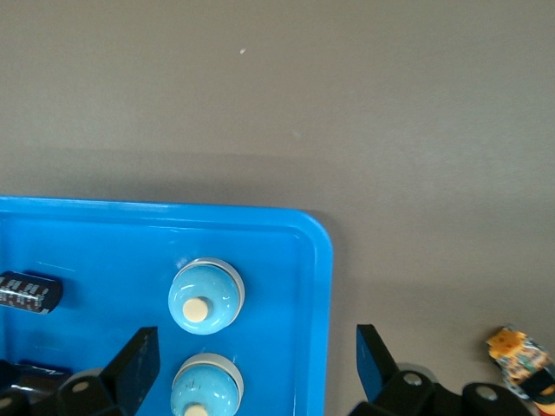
* **the tray located at 116,255 relative offset (hand frame):** left: 136 mm, then up: 2 mm, then forward: 143 mm
